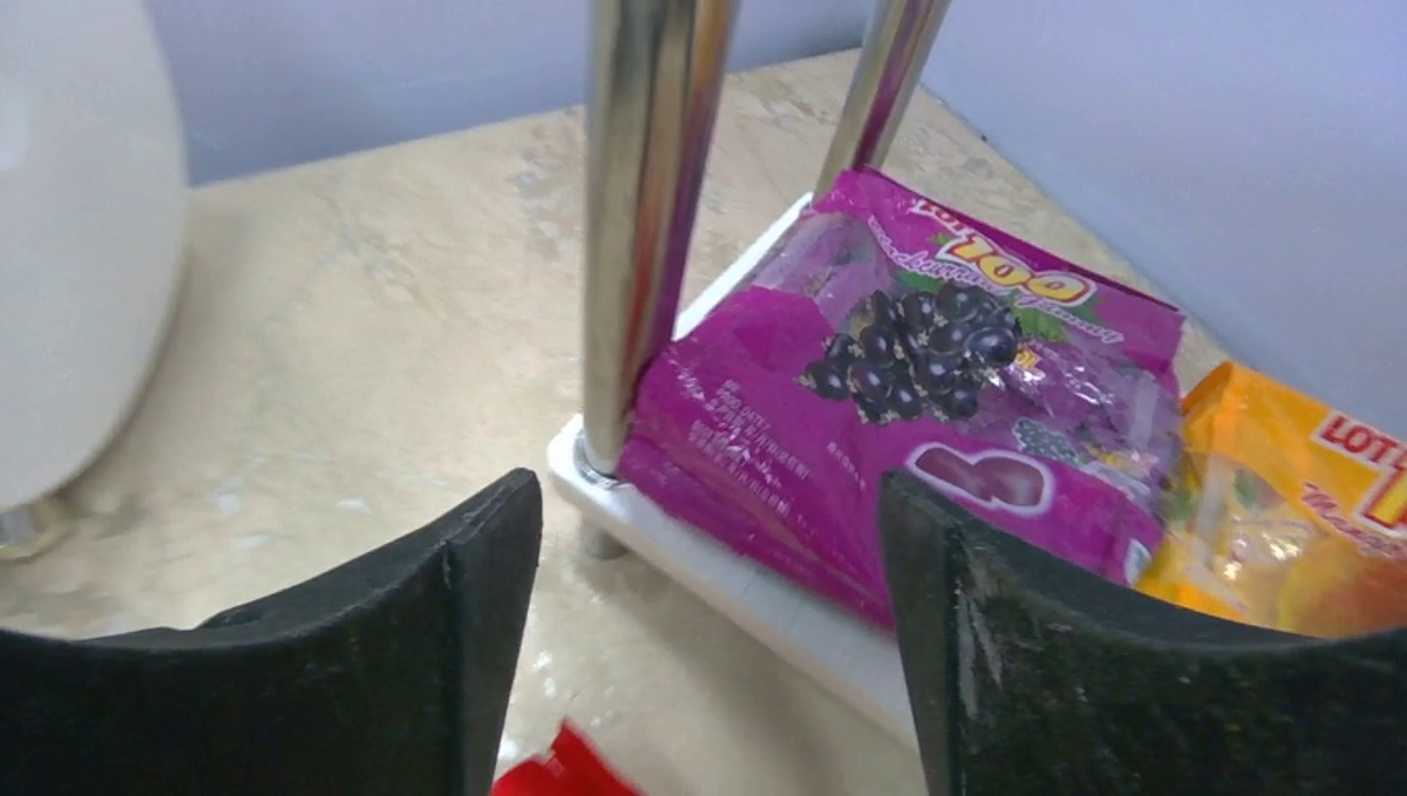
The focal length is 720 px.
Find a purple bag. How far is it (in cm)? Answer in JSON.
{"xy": [916, 349], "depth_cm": 22.6}
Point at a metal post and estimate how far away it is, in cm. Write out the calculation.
Location: (896, 82)
Edges: (851, 85), (905, 107)
Span in pixels = √((905 − 851)² + (107 − 85)²) = 58 px
True span ≈ 2.2 cm
Distance = focal length × true span / span in pixels = 720 × 2.2 / 58 = 27.3 cm
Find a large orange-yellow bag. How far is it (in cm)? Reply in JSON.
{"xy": [1281, 554], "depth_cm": 20.0}
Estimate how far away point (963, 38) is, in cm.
54.6
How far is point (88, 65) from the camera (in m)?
0.252
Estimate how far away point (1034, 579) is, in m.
0.088
